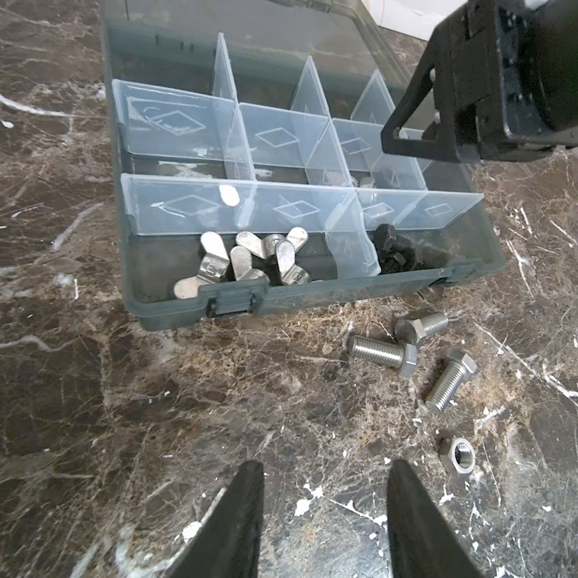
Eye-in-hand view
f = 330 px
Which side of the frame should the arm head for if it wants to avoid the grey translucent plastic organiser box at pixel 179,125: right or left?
right

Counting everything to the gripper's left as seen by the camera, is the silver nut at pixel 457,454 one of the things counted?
no

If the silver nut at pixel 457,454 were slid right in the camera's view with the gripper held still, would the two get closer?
no

